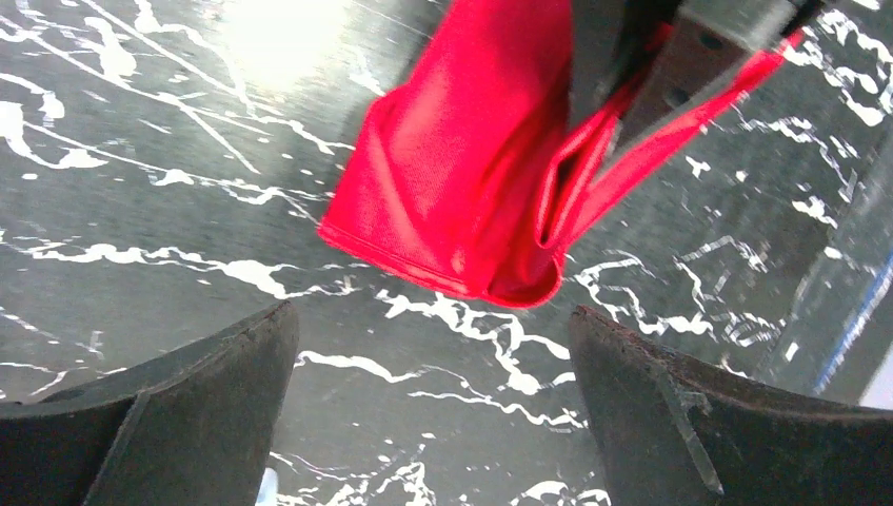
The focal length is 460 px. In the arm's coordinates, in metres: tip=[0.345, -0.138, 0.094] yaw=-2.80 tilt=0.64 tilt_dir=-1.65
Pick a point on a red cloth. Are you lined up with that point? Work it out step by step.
Red cloth: at (470, 199)
Going straight down, the gripper lands at: (399, 266)
Error right in the picture ≈ 0.036 m
Error up in the picture ≈ 0.024 m
Picture right, in the arm's axes = (cos(yaw), sin(yaw)) = (cos(-2.80), sin(-2.80)) = (-0.942, -0.335)
Picture up, in the arm's axes = (-sin(yaw), cos(yaw)) = (0.335, -0.942)
Move = error right · picture right + error up · picture up = 0.036 · (-0.942, -0.335) + 0.024 · (0.335, -0.942) = (-0.026, -0.035) m
New position = tip + move = (0.345, -0.138) + (-0.026, -0.035) = (0.319, -0.173) m
Distance to move = √((-0.026)² + (-0.035)²) = 0.044 m
Lined up (within 0.02 m)? 0.044 ≥ 0.02, so no
